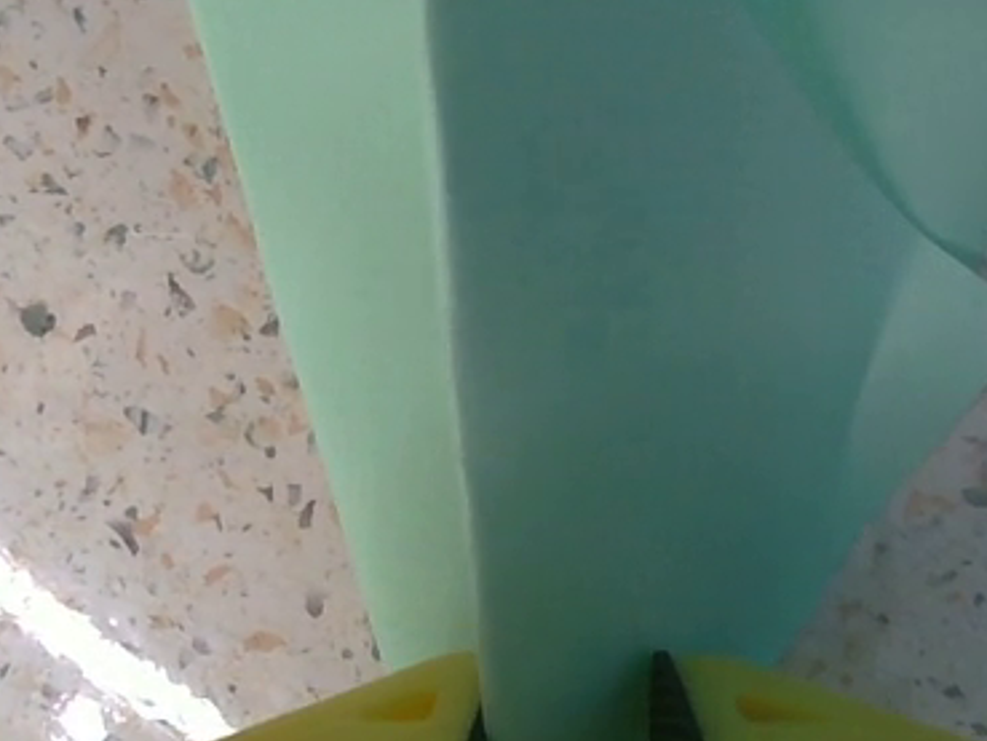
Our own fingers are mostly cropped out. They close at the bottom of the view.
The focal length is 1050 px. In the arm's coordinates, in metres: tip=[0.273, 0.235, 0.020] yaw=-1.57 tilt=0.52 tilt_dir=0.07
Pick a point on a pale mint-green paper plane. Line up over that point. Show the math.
Pale mint-green paper plane: pixel (656, 6)
Going straight down, the gripper lands at: (586, 688)
Offset right in the image ≈ 0.007 m
Offset up in the image ≈ 0.066 m
Image right, in the arm's axes = (cos(yaw), sin(yaw)) = (cos(-1.57), sin(-1.57)) = (0.001, -1.000)
Image up, in the arm's axes = (-sin(yaw), cos(yaw)) = (1.000, 0.001)
Move = offset right × image right + offset up × image up = 0.007 × (0.001, -1.000) + 0.066 × (1.000, 0.001) = (0.066, -0.007) m
Target = tip + move = (0.273, 0.235) + (0.066, -0.007) = (0.339, 0.228) m
Length of the move = √(0.066² + (-0.007)²) = 0.066 m
Already lined up (within 0.02 m)? 0.066 ≥ 0.02, so no
